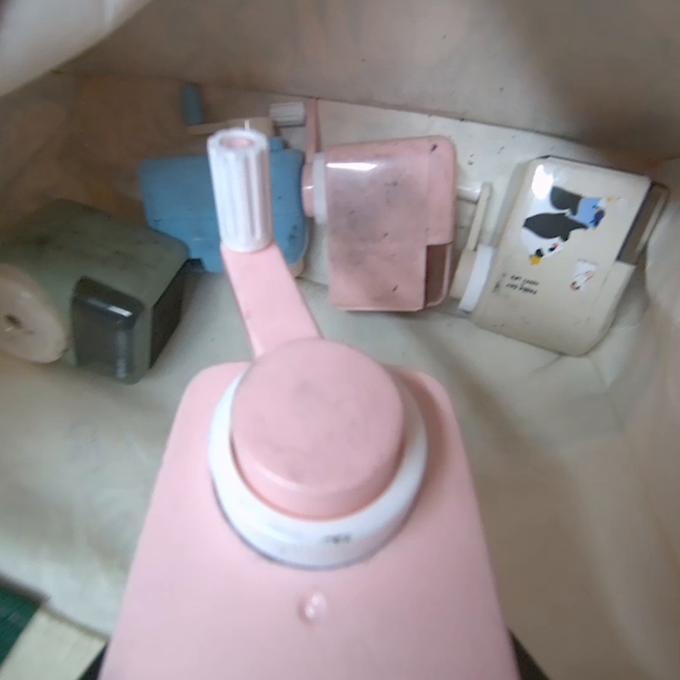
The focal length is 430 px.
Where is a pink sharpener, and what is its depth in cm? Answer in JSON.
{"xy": [377, 189], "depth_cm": 19.5}
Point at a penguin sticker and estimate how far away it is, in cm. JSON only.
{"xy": [546, 231], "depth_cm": 19.3}
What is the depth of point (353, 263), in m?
0.210
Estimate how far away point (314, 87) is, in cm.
22.1
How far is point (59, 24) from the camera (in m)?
0.078
